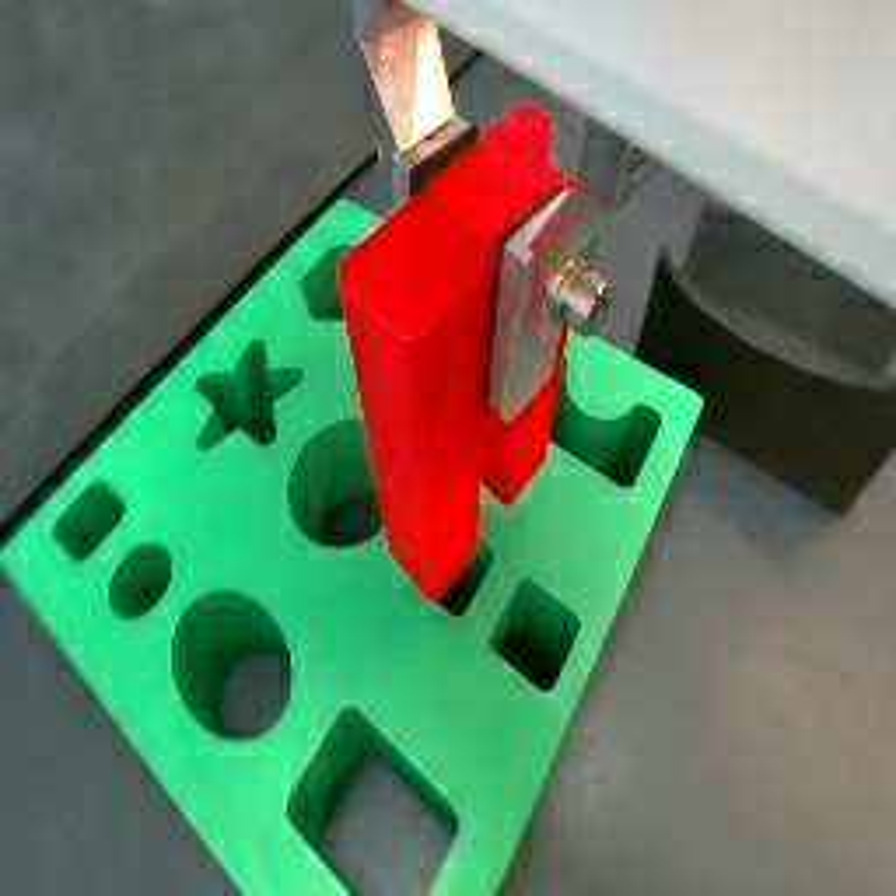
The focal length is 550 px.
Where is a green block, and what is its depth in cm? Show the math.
Pixel: (211, 530)
Edges: (105, 441), (577, 701)
Size in the image = sqrt((577 - 105)^2 + (701 - 441)^2) = 539 px
True size: about 23.4 cm
Distance from the camera = focal length * true size / size in the image = 550 * 23.4 / 539 = 23.9 cm
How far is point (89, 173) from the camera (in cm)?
32.2
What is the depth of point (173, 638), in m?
0.22
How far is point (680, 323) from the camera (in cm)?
27.6
